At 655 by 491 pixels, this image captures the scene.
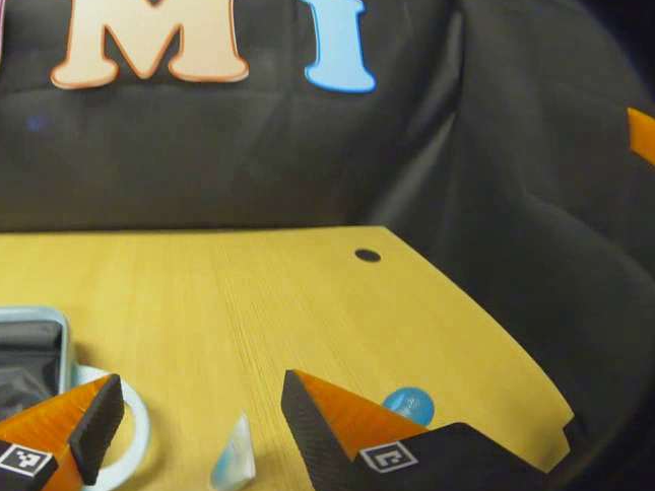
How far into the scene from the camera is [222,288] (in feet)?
1.464

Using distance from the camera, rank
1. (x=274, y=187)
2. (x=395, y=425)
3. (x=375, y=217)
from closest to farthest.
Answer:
(x=395, y=425) → (x=274, y=187) → (x=375, y=217)

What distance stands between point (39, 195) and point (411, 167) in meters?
0.806

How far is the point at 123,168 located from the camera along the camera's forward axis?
0.467 meters

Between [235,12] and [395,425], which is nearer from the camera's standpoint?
[395,425]

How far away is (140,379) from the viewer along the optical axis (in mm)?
264

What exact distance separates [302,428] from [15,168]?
632 mm

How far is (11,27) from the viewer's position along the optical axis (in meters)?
0.212

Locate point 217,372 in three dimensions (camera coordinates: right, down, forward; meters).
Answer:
(-0.106, 0.155, 0.307)

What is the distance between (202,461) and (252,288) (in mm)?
293

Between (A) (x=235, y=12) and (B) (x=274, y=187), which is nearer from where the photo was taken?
(A) (x=235, y=12)

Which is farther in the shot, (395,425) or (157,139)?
(157,139)

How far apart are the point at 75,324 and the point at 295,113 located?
1.741ft

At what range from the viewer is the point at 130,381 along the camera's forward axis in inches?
10.14

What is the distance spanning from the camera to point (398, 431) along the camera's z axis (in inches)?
3.65

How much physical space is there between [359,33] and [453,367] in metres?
0.658

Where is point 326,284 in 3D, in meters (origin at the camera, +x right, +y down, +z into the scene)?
(0.000, 0.070, 0.517)

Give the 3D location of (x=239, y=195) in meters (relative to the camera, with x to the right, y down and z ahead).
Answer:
(-0.167, -0.111, 0.601)

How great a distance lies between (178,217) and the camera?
1.881 ft

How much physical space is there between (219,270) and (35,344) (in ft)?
1.005

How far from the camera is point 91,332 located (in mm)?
296

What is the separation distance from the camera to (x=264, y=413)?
277mm

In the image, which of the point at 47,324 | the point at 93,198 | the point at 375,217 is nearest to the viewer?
the point at 47,324
